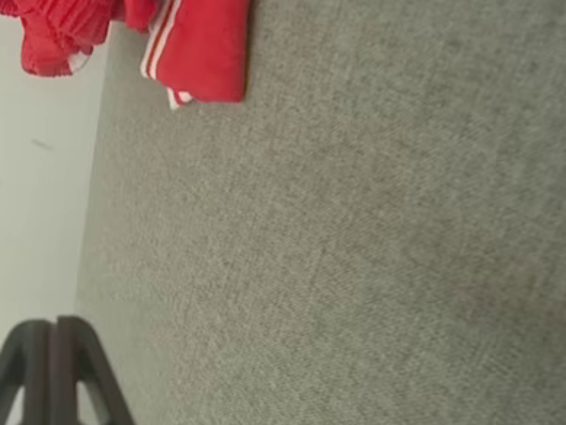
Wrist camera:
> What distance separates the spot at [525, 130] from the camera?
14.4 cm.
> between the spot at [550, 72] and the spot at [45, 128] which is further from camera
The spot at [45, 128].
> Camera-to-spot at [528, 171] range?
14.3 cm.
> What distance is the spot at [509, 69] from the camera at?
15.0 cm.
> How far apart are the spot at [45, 128] and the spot at [509, 69] in real space, point to point?
44.0 cm.
> what depth is the spot at [530, 82] at
14.4 cm.
